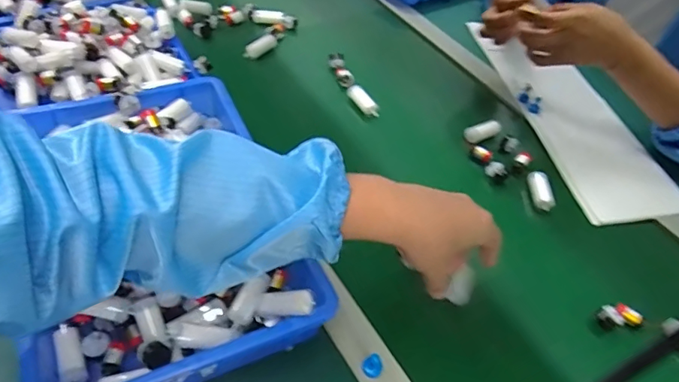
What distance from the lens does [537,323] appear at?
21.35 inches

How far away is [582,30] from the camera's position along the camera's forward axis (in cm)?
65.5

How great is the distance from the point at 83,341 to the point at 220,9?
624 millimetres

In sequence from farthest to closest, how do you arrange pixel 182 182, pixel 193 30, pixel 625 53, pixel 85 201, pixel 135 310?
pixel 193 30, pixel 625 53, pixel 135 310, pixel 182 182, pixel 85 201

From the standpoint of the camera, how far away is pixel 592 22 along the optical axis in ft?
2.115

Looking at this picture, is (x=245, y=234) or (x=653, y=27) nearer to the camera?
(x=245, y=234)

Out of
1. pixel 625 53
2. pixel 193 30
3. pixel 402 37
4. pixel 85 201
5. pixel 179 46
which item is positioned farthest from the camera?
pixel 402 37

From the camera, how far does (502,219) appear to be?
63.4cm

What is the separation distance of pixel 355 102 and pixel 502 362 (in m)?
0.403

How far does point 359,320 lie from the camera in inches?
18.23

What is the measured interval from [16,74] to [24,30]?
57 mm

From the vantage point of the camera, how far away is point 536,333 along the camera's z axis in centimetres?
53.6

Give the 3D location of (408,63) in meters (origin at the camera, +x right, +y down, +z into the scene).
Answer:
(0.131, -0.241, 0.945)

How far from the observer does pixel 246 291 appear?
439mm

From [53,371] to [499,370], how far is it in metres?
0.428

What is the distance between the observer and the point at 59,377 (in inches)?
16.13

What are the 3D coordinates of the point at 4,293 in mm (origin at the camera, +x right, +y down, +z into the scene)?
(-175, 54, 261)

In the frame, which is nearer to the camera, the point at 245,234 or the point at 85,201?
the point at 85,201

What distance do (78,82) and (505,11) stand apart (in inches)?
23.62

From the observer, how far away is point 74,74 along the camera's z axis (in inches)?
25.75

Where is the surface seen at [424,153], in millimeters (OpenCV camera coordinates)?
(153, -67, 896)

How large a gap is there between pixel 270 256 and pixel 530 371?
32.4 cm

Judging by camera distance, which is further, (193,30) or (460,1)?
(460,1)
